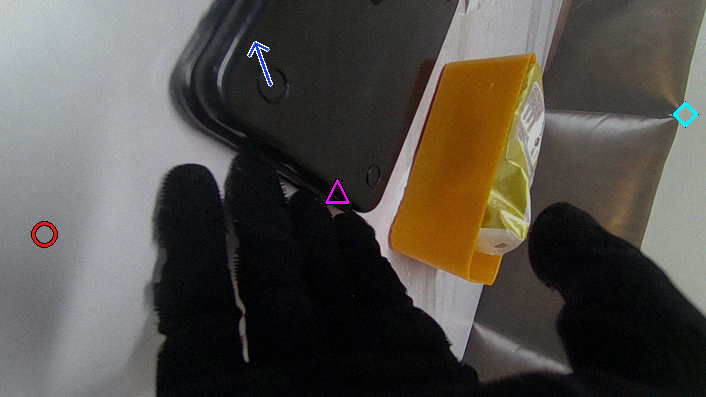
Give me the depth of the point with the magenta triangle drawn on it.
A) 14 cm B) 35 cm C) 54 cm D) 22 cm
A) 14 cm
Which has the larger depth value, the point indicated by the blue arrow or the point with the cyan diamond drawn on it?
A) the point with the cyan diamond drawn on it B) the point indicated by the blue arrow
A) the point with the cyan diamond drawn on it
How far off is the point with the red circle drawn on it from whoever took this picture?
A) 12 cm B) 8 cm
B) 8 cm
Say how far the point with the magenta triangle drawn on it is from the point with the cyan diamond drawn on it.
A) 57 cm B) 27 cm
A) 57 cm
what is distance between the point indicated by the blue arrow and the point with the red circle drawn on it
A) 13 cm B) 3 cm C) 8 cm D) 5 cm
C) 8 cm
